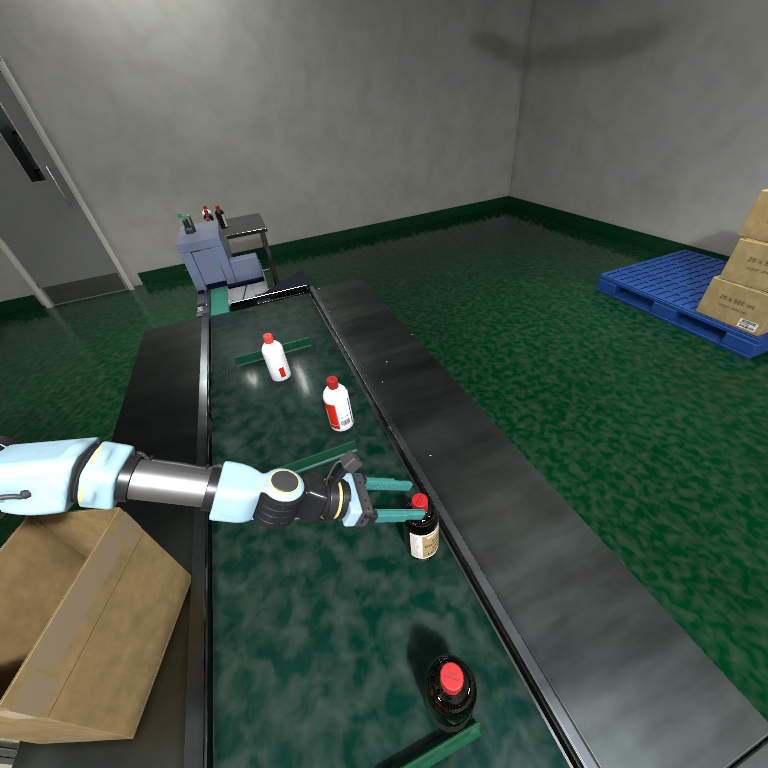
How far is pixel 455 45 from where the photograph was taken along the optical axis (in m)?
4.032

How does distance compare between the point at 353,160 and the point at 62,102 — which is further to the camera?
the point at 353,160

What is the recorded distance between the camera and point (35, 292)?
12.515ft

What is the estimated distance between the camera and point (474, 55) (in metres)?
4.155

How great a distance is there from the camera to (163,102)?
3431 mm

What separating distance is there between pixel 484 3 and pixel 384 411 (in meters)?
5.295

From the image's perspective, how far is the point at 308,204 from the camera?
4413mm

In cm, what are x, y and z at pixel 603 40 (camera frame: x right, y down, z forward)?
(218.9, -342.6, 349.4)

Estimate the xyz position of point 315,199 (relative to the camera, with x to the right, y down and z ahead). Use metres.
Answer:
(-0.862, -2.322, 4.409)

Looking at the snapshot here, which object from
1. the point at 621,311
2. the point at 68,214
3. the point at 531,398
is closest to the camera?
the point at 531,398

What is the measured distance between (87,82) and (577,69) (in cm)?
489.2

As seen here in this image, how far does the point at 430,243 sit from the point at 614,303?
90.83 inches

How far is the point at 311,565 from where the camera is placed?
0.757 m

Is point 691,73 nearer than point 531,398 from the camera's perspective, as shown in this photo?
No

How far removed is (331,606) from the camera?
69.2 centimetres

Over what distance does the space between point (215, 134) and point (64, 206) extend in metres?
1.675

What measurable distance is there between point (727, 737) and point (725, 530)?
1312 millimetres

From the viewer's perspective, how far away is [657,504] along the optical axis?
155.7cm

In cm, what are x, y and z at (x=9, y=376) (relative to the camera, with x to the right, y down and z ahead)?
(-308.7, -6.2, 288.8)

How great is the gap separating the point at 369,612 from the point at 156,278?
4819 millimetres

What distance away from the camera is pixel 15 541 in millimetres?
559

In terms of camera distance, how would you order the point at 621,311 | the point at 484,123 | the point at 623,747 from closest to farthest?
the point at 623,747
the point at 621,311
the point at 484,123

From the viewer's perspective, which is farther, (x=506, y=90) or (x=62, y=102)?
(x=506, y=90)
